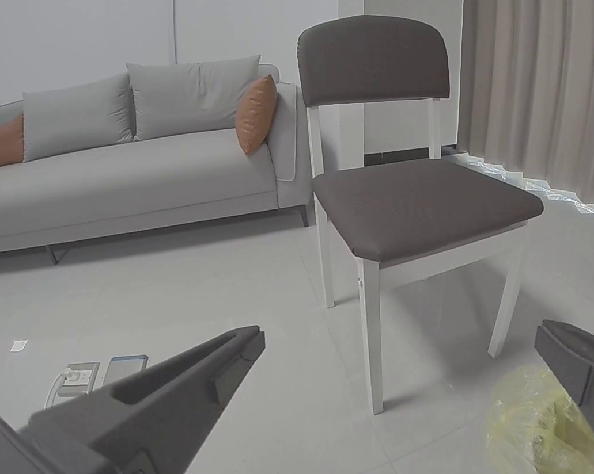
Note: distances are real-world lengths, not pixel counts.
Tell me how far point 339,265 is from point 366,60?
2.398ft

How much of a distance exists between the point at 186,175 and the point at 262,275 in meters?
0.476

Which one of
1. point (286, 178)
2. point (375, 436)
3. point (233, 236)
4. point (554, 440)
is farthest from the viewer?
point (233, 236)

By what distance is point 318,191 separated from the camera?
633 millimetres

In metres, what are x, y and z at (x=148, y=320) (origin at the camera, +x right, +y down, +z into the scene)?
(-0.487, 0.276, 0.976)

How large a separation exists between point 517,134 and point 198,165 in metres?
1.841

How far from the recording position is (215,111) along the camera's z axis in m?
1.506

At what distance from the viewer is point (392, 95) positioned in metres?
0.633

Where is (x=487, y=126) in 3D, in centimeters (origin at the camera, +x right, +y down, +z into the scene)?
(133.5, -77.3, 173.2)

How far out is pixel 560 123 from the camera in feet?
3.736

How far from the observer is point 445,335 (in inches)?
29.25

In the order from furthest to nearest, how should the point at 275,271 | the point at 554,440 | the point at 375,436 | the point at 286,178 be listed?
1. the point at 286,178
2. the point at 275,271
3. the point at 375,436
4. the point at 554,440

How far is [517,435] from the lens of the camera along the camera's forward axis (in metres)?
0.296

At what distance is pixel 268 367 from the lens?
0.776 meters

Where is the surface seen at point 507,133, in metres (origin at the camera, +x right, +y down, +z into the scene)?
(1.386, -0.674, 1.580)

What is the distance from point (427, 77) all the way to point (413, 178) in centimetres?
28.0

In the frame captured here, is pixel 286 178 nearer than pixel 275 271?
No

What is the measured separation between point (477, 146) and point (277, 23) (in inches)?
66.87

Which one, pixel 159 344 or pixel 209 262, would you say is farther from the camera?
pixel 209 262

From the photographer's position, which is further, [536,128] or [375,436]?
[536,128]

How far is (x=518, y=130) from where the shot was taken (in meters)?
1.465

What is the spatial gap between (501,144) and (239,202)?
68.53 inches

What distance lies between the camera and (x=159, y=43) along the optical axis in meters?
1.558
